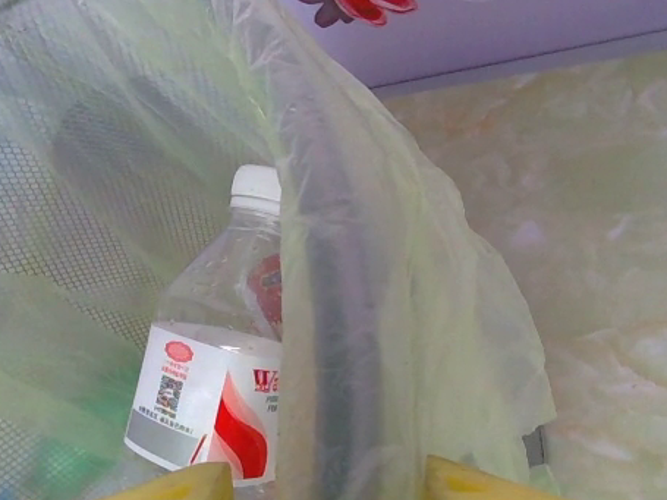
Operator: How far away from the viewer does point (60, 489) sit? Reply in plain English.
Robot: Maybe 10.7 inches.
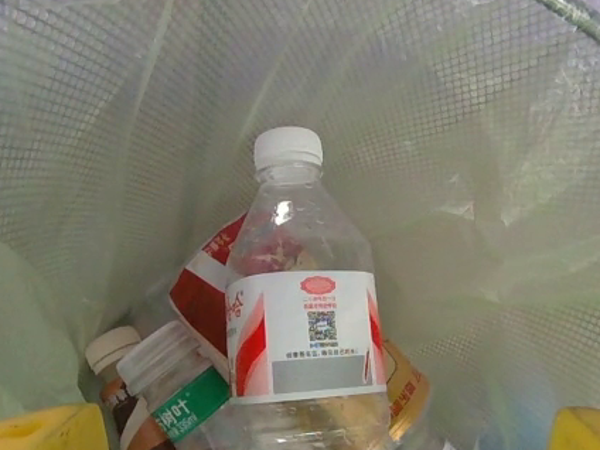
Operator: How far away from the viewer does point (538, 91) sit? Reply in plain English.
Robot: Maybe 8.5 inches.
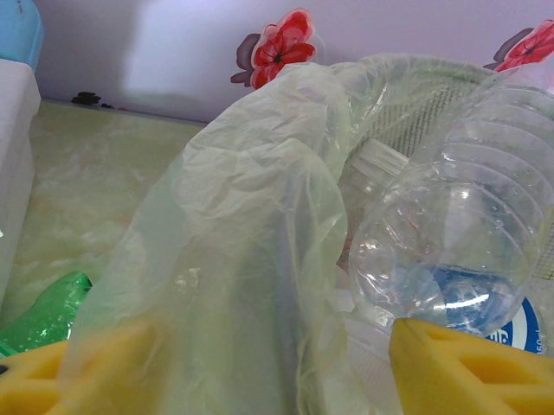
Operator: How far away from the viewer does point (279, 196) sit? Reply in plain English.
Robot: Maybe 3.4 inches.
